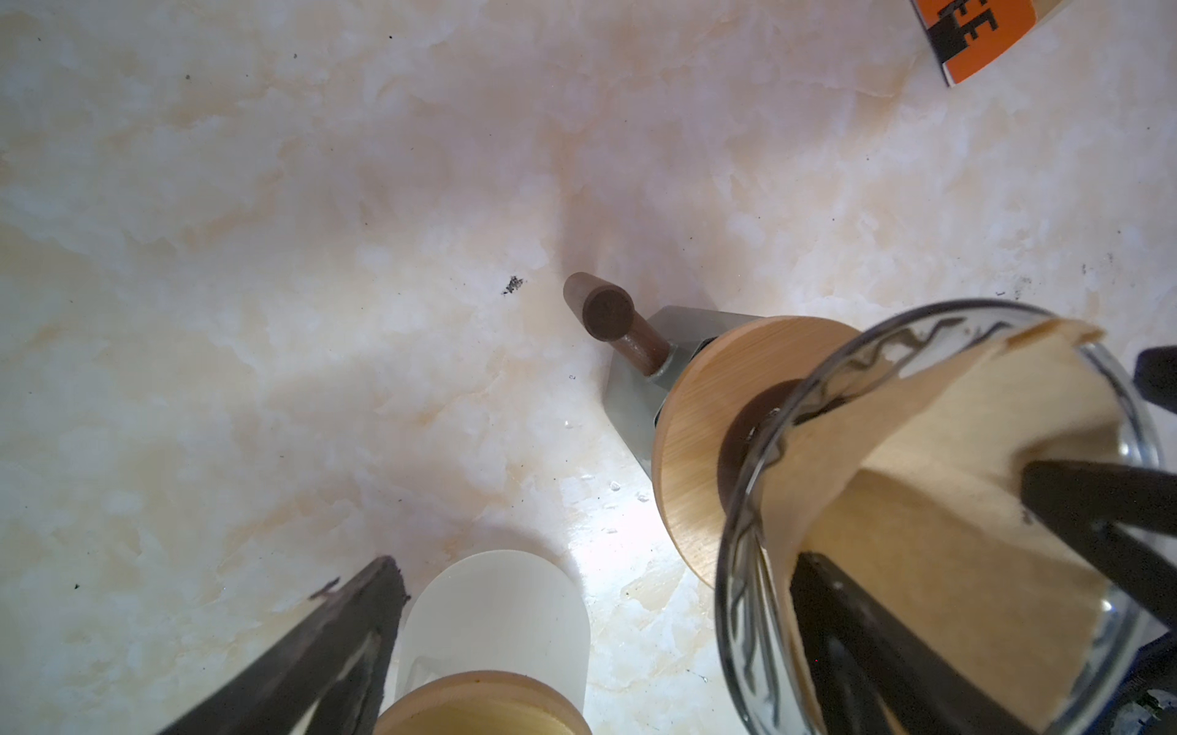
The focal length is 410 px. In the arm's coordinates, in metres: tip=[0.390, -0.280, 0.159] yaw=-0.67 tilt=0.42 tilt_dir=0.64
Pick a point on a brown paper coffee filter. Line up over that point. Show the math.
Brown paper coffee filter: at (925, 498)
Where the gripper would land: (560, 427)
Gap right in the picture ≈ 0.099 m
Gap up in the picture ≈ 0.009 m (as if seen from straight overhead; perspective puts the point's pixel below the landing spot)
Picture right, in the arm's axes = (cos(yaw), sin(yaw)) = (cos(-0.67), sin(-0.67)) = (0.784, -0.621)
Picture up, in the arm's axes = (-sin(yaw), cos(yaw)) = (0.621, 0.784)
Move = gap right × picture right + gap up × picture up = 0.099 × (0.784, -0.621) + 0.009 × (0.621, 0.784) = (0.083, -0.054) m
New position = tip + move = (0.390, -0.280) + (0.083, -0.054) = (0.473, -0.334) m
Length of the move = √(0.083² + (-0.054)²) = 0.099 m
Lined up before the move (within 0.02 m)? 0.099 ≥ 0.02, so no
